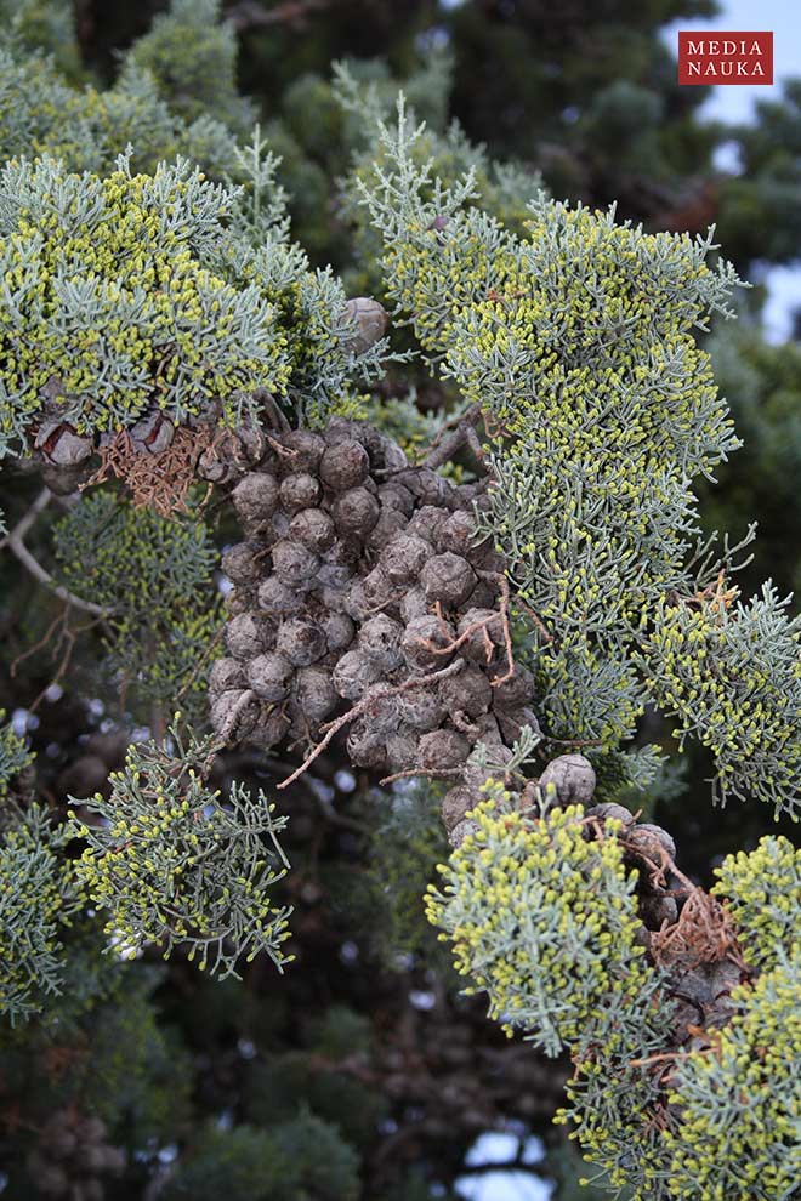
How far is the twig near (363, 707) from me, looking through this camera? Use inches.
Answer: Around 38.2in.
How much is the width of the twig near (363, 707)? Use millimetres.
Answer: 4mm or so.
